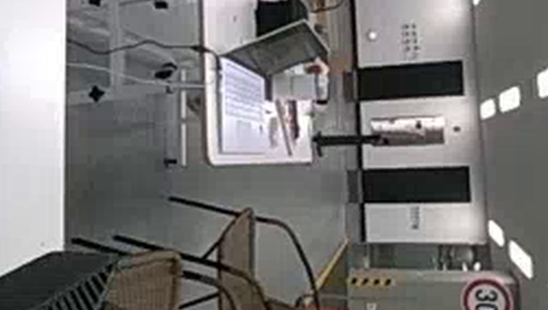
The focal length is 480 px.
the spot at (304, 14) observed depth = 1.5 m
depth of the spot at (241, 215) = 2.1 m
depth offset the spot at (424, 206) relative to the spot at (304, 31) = 6.8 m
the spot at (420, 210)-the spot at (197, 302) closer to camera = the spot at (197, 302)
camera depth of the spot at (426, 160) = 7.9 m
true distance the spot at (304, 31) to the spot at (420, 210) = 7.4 m
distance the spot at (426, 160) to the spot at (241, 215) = 6.5 m
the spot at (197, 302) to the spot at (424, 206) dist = 6.4 m
